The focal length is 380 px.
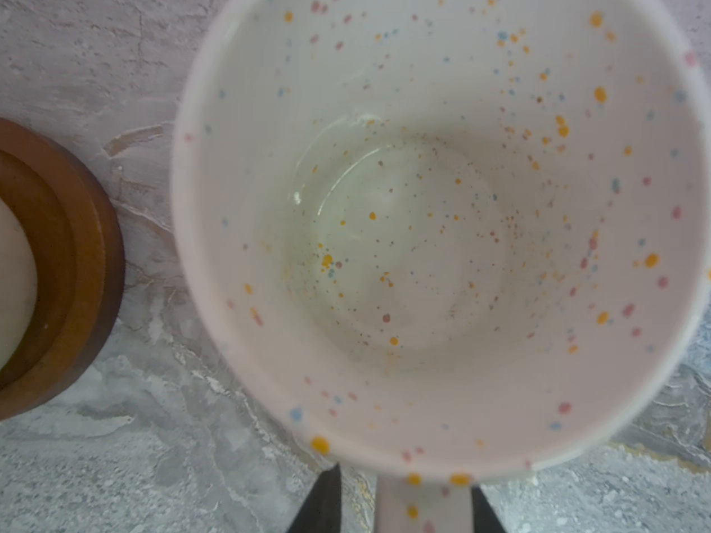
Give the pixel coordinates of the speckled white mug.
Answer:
(444, 203)

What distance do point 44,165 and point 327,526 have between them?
158mm

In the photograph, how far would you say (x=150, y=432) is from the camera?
159mm

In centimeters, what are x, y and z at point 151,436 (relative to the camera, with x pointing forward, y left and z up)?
(15.8, 7.9, -6.3)

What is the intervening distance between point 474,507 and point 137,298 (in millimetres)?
145

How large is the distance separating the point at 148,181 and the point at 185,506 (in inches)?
4.80

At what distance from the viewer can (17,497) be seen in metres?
0.160

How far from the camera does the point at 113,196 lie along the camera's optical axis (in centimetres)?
16.5

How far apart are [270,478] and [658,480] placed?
16.1cm

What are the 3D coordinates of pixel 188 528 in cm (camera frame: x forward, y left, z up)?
(15.6, 6.4, -9.6)

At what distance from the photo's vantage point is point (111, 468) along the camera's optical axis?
0.159m

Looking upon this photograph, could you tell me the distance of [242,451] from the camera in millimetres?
156

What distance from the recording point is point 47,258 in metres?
0.154

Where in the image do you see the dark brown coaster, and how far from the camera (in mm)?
(82, 269), 152 mm

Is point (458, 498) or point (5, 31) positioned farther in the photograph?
point (5, 31)

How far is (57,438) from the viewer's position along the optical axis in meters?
0.161

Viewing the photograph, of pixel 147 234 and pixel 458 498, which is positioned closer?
pixel 458 498

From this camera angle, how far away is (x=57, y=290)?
0.153 m
